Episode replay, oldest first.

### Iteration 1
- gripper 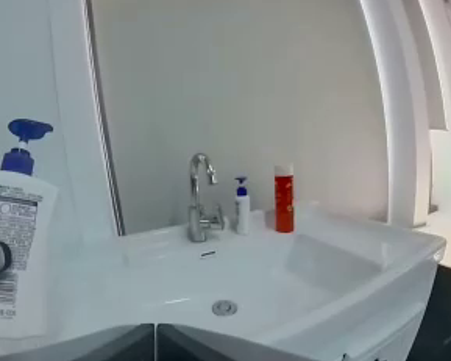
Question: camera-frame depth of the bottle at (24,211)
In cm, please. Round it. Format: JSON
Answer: {"estimate_cm": 15}


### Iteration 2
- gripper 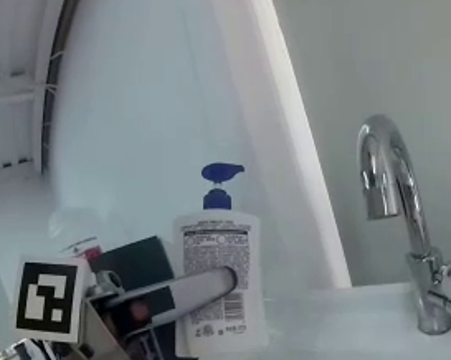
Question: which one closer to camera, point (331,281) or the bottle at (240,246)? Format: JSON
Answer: {"estimate": "bottle at (240,246)"}

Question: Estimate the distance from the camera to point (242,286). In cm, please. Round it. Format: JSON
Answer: {"estimate_cm": 23}

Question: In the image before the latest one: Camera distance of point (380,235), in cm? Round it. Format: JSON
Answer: {"estimate_cm": 70}

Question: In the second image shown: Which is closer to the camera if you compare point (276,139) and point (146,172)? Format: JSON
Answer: {"estimate": "point (276,139)"}

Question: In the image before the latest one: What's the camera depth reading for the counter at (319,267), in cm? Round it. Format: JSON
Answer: {"estimate_cm": 67}

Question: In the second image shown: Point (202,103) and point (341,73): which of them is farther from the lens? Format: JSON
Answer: {"estimate": "point (202,103)"}

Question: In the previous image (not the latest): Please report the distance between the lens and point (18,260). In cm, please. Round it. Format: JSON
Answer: {"estimate_cm": 13}

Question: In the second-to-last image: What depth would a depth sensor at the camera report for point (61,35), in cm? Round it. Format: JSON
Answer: {"estimate_cm": 54}

